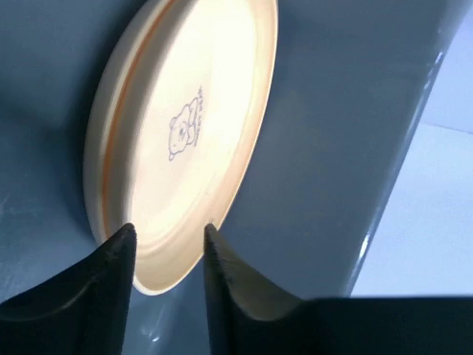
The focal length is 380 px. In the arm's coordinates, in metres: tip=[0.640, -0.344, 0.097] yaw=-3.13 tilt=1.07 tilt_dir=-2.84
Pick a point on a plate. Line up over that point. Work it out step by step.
Plate: pixel (192, 134)
Spot straight below the gripper: (110, 205)
Error right in the image: about 0.109 m
Error up in the image: about -0.022 m (measured parallel to the ground, though from here the point appears above the landing spot)
Image right, in the arm's axes = (cos(yaw), sin(yaw)) = (cos(-3.13), sin(-3.13)) = (-1.000, -0.012)
Image up, in the arm's axes = (-sin(yaw), cos(yaw)) = (0.012, -1.000)
Move = error right * image right + error up * image up = 0.109 * (-1.000, -0.012) + (-0.022) * (0.012, -1.000) = (-0.109, 0.021) m
Goal = tip + move = (0.640, -0.344) + (-0.109, 0.021) = (0.531, -0.323) m
Distance to move = sqrt((-0.109)^2 + 0.021^2) = 0.111 m
Already lined up (within 0.02 m)? 0.111 >= 0.02, so no
